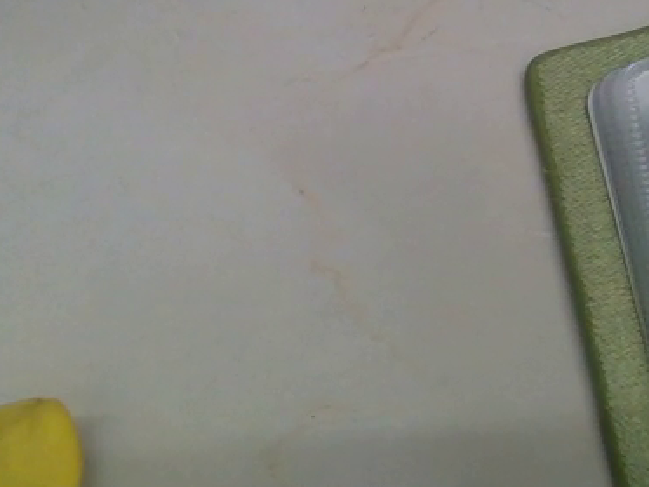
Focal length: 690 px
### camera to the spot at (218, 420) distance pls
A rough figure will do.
4 in

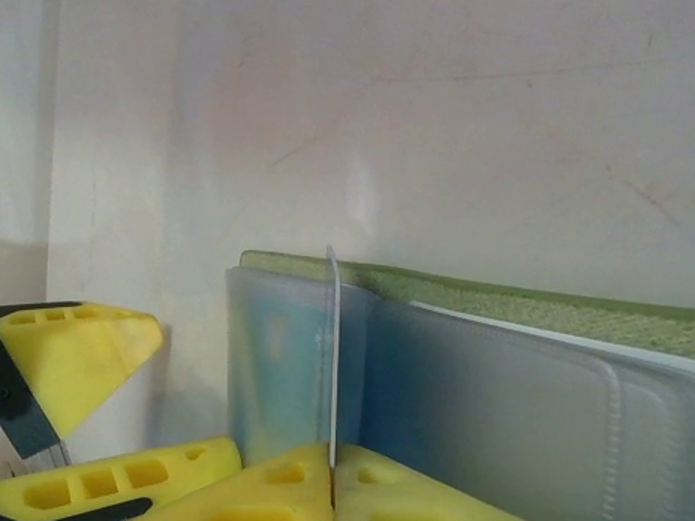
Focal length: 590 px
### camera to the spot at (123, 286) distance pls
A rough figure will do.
13 in

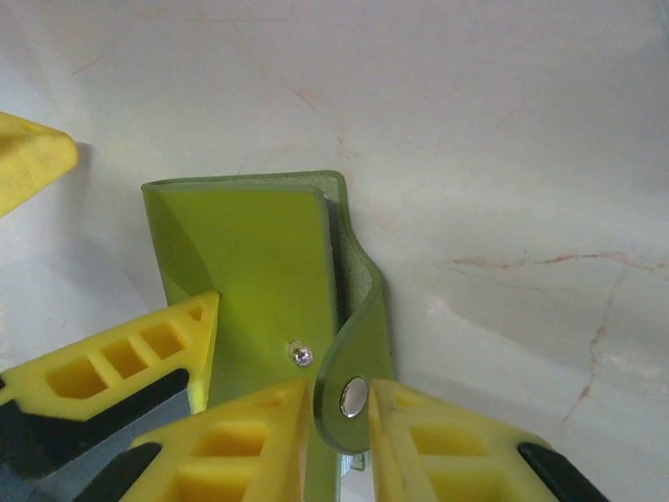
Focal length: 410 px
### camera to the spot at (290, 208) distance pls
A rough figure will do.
4 in

